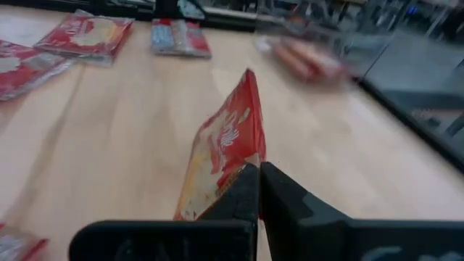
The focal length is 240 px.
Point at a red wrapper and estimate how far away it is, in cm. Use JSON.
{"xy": [177, 37], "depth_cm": 44.6}
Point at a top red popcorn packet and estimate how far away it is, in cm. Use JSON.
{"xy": [88, 37], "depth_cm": 37.1}
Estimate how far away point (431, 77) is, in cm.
327.1
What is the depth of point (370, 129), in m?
0.357
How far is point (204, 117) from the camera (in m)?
0.300
